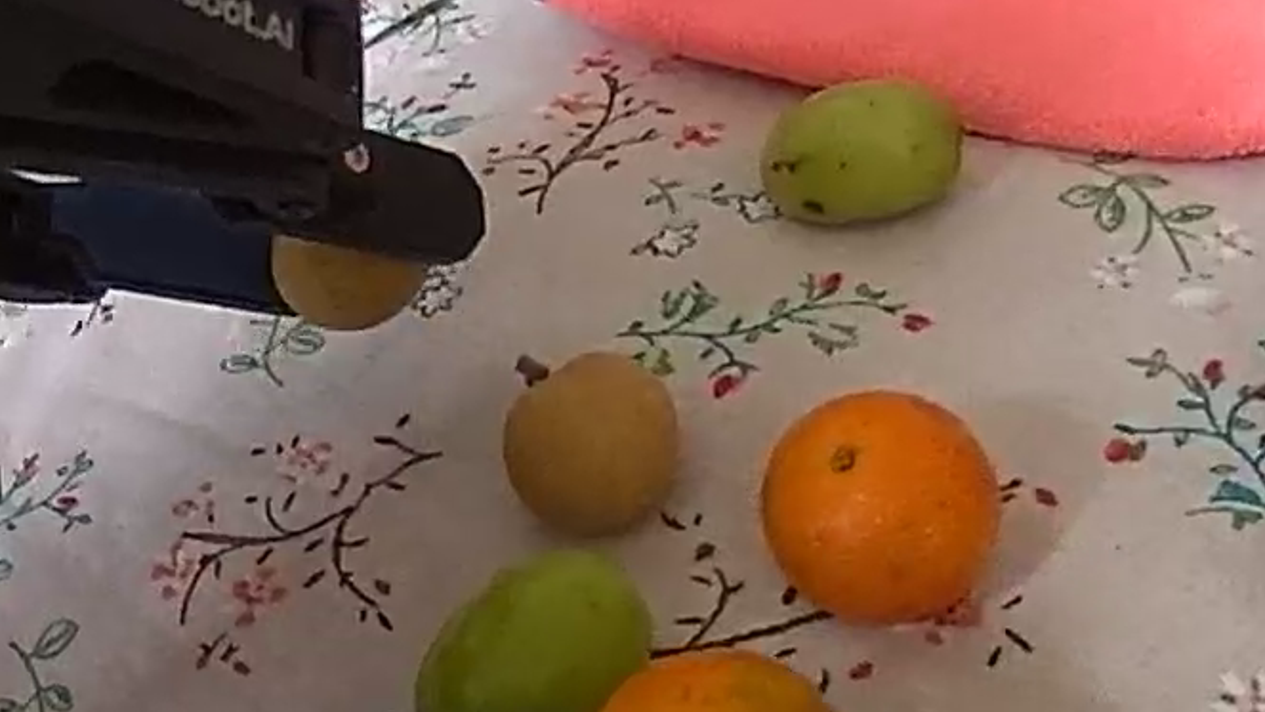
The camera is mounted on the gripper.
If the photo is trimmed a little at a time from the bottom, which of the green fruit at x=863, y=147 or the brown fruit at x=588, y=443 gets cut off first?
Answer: the brown fruit
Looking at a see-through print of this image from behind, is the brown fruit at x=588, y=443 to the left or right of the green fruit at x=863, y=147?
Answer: right
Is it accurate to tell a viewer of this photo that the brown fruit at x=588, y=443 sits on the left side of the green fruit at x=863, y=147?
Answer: yes
